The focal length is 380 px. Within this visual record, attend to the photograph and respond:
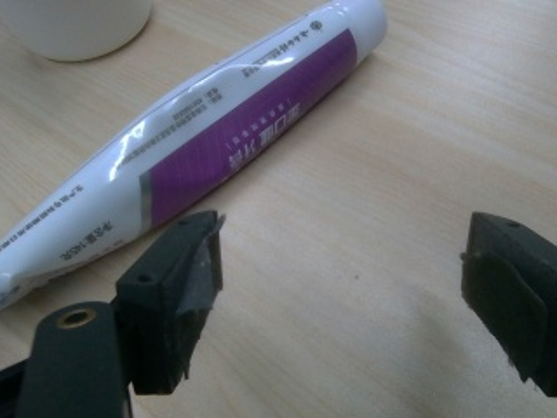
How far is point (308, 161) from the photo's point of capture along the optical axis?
0.505 feet

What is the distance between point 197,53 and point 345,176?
4.19 inches

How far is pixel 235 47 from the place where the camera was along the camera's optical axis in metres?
0.195

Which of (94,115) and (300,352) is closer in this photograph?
(300,352)

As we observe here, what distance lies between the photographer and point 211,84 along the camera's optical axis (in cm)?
13.6

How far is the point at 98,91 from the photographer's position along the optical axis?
19.1 centimetres

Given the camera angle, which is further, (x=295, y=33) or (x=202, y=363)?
(x=295, y=33)

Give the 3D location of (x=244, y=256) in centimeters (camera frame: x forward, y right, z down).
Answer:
(13.7, -1.2, 1.7)

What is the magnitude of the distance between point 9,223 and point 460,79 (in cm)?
20.0

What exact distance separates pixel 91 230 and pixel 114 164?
0.022 metres

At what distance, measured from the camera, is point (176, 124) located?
132mm

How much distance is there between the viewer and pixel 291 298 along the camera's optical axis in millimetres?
127

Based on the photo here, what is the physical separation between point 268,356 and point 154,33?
7.01 inches

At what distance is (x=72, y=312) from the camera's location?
0.065 m

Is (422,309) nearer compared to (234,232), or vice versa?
(422,309)

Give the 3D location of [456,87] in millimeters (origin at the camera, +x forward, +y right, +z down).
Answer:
(164, 80, -54)

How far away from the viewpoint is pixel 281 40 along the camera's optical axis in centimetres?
14.4

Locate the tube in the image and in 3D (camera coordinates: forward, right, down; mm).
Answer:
(227, 131), at (139, -18, -28)
